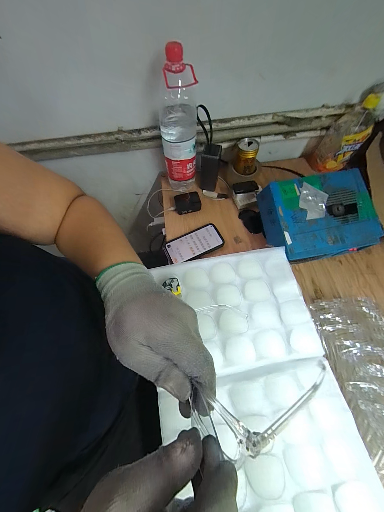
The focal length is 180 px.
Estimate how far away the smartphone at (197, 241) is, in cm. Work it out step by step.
Opposite edges: (167, 257), (220, 233)
True size across the line of sight ≈ 16.6 cm
Apparent size = sqrt((220 - 167)^2 + (257 - 233)^2) = 58 px
Distance from the camera = focal length * true size / apparent size = 180 * 16.6 / 58 = 51.5 cm
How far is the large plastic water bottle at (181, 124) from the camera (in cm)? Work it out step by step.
Opposite edges: (178, 41), (176, 189)
True size across the line of sight ≈ 38.8 cm
Apparent size = sqrt((178 - 176)^2 + (189 - 41)^2) = 148 px
Distance from the camera = focal length * true size / apparent size = 180 * 38.8 / 148 = 47.2 cm
